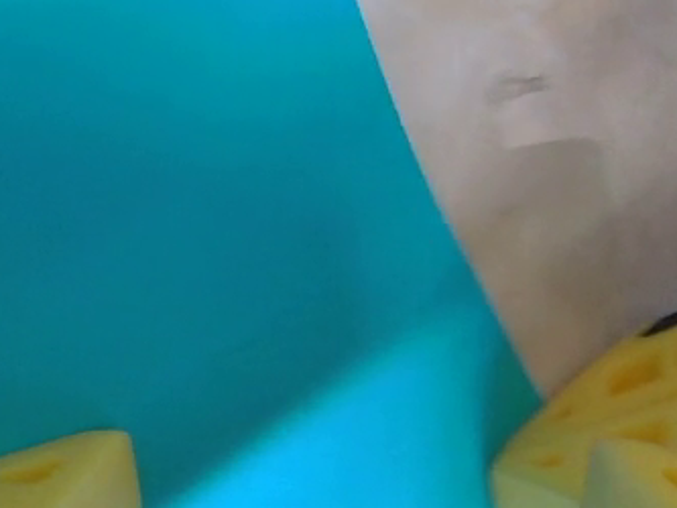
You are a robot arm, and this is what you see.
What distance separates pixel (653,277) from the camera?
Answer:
about 15.8 centimeters
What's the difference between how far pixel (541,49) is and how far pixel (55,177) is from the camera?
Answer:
about 3.9 centimeters
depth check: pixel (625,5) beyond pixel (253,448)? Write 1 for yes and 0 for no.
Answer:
1
